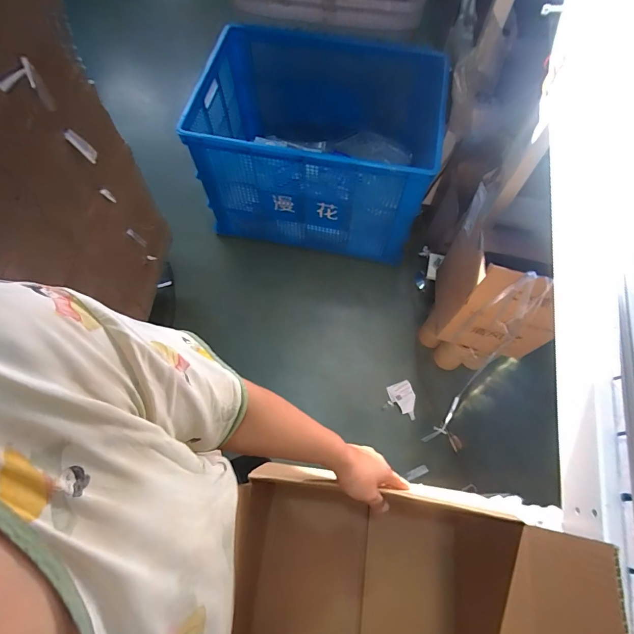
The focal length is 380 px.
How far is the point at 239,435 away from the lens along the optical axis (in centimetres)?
39.2

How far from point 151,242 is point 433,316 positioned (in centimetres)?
89.9

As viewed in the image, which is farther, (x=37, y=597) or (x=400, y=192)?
(x=400, y=192)

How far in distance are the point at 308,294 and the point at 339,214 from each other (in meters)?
0.326

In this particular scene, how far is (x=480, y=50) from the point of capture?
95.3 centimetres

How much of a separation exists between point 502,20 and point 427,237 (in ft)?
2.257

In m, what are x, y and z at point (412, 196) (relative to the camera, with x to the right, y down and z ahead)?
(0.299, -0.378, 1.176)

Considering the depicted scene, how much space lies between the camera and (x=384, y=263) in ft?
4.807

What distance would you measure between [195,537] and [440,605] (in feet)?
2.119

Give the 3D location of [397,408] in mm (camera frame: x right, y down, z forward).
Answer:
(272, 308, 1274)

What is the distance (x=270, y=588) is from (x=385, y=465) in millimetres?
360

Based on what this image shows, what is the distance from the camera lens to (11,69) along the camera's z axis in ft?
1.775

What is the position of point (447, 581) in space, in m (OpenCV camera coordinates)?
(0.236, 0.480, 0.684)

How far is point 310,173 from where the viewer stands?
1.170 meters

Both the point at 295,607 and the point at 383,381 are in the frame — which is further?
the point at 383,381

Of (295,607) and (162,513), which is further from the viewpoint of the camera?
(295,607)

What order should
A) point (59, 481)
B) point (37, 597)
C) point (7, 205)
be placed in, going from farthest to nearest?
point (7, 205) → point (59, 481) → point (37, 597)

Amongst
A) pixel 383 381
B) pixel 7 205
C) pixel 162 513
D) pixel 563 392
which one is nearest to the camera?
pixel 162 513

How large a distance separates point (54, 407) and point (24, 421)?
1.2 cm

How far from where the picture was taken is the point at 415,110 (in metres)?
1.410

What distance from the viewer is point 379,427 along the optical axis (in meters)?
1.267

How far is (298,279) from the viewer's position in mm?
1475

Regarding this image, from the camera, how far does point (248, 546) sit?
691 mm
